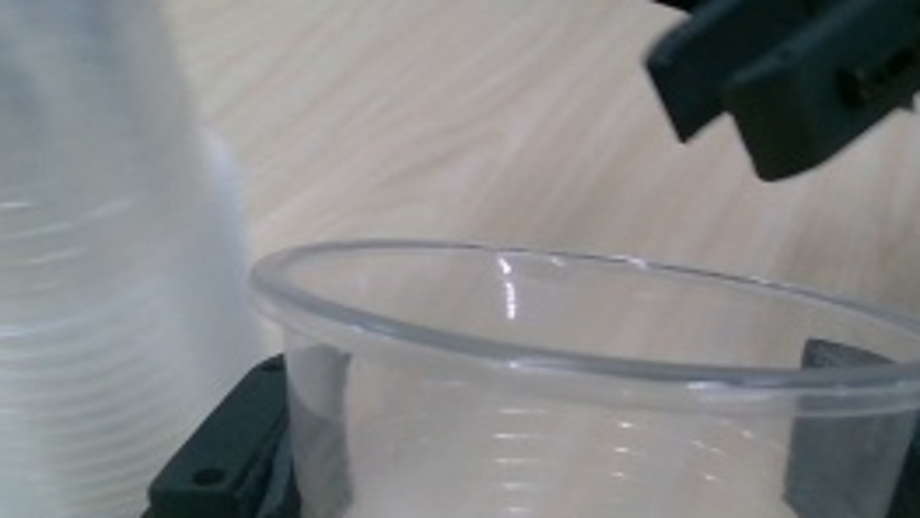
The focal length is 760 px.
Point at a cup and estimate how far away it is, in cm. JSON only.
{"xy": [596, 484], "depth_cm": 6.0}
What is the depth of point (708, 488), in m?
0.060
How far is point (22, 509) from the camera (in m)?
0.157
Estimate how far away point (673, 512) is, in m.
0.061
